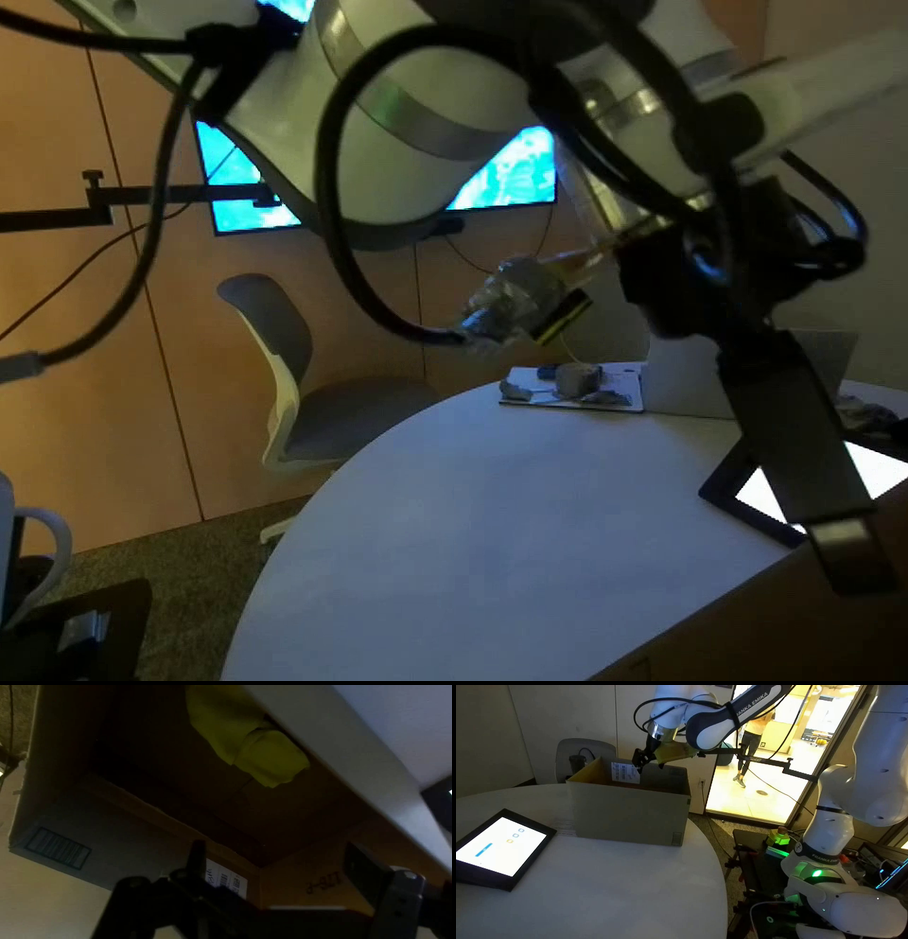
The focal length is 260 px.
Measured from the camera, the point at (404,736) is 44.1 cm away.
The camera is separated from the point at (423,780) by 49.5 cm.
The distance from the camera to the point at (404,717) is 41.9 cm.
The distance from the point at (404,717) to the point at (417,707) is 2.1 cm.
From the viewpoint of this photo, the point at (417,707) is 40.5 cm away.
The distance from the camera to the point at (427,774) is 48.7 cm.
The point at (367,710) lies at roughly 41.8 cm from the camera.
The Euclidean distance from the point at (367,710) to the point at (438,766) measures 18.7 cm.
